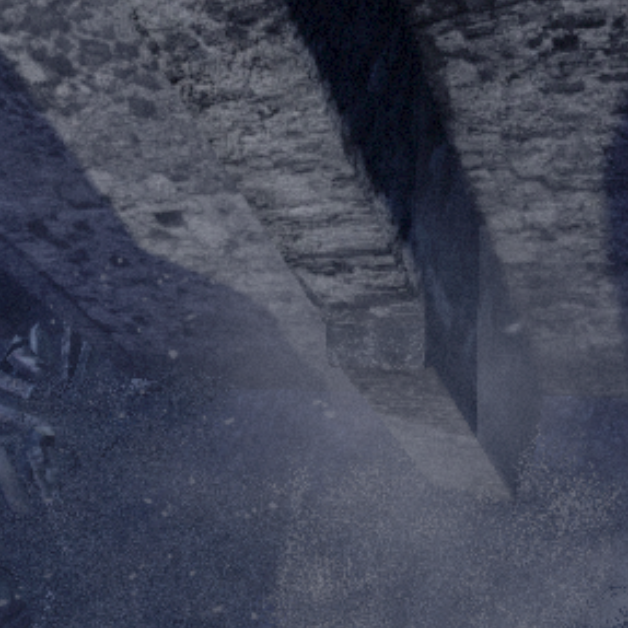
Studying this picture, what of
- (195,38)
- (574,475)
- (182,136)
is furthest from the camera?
(574,475)

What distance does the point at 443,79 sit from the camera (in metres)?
3.74

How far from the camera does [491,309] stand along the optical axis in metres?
4.66

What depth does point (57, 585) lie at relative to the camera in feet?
22.9

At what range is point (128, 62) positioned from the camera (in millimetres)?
4446

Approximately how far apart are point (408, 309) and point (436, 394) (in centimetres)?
68

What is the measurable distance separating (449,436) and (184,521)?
314cm

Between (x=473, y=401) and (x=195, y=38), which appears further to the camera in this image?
(x=473, y=401)

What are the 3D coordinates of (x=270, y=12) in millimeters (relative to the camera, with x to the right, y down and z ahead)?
(-128, -1060, 2630)

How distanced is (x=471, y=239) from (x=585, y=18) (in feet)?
4.89

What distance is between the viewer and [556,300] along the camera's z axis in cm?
479

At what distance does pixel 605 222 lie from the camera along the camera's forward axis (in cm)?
408

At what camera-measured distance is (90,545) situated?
6.86 metres

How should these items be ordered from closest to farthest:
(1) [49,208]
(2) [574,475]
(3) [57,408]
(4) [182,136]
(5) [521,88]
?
(5) [521,88] < (4) [182,136] < (2) [574,475] < (1) [49,208] < (3) [57,408]

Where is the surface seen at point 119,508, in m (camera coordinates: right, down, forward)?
(-1.90, 2.00, 7.30)

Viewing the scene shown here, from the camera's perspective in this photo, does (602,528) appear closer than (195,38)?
No

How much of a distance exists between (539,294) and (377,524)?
2203 mm

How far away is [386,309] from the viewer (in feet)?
12.2

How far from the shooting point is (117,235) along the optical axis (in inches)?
235

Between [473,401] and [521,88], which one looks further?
[473,401]

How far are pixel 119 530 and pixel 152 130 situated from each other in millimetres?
3901

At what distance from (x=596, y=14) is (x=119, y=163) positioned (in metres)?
3.34

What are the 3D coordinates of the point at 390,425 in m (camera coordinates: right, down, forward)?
(0.53, 0.75, 4.58)
